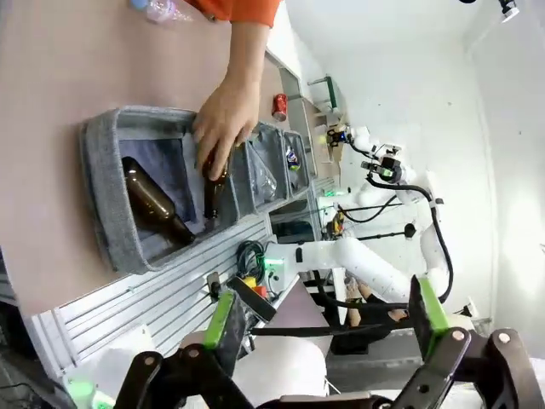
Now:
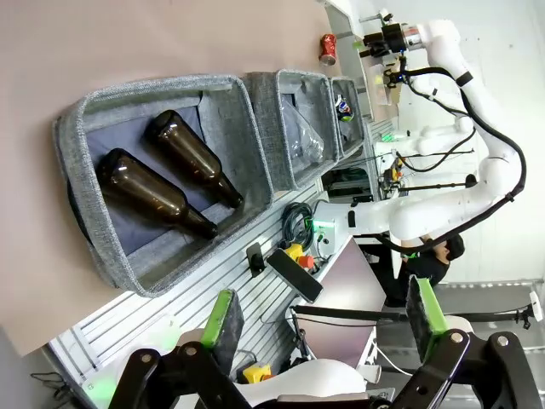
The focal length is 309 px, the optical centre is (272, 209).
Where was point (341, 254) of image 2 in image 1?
[290, 290]
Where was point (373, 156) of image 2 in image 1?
[316, 209]
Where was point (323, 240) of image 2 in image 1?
[273, 277]
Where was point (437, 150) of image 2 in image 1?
[375, 201]
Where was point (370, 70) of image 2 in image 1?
[315, 130]
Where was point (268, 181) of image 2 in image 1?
[235, 204]
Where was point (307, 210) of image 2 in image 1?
[259, 248]
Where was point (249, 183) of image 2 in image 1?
[219, 206]
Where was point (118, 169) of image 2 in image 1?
[129, 171]
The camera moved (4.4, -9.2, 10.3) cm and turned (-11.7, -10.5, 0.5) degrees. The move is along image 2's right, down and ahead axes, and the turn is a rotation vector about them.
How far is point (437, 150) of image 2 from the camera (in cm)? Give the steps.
Same point in image 1: (375, 201)
Lens distortion: too large to triangulate
Estimated depth ≈ 214.9 cm
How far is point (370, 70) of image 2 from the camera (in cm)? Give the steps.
Same point in image 1: (315, 130)
Lens distortion: too large to triangulate
Estimated depth ≈ 215.2 cm
